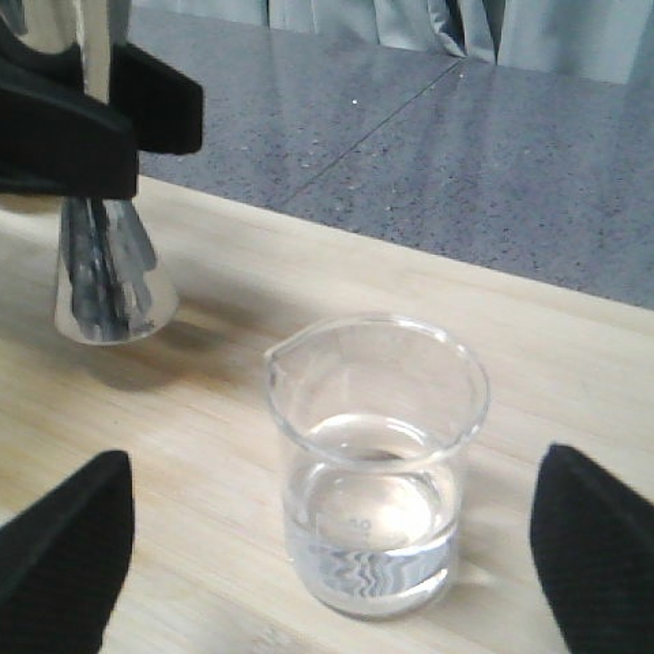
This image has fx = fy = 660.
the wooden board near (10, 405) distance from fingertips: 0.147 meters
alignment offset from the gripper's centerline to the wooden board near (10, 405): left: 0.107 meters and down: 0.033 meters
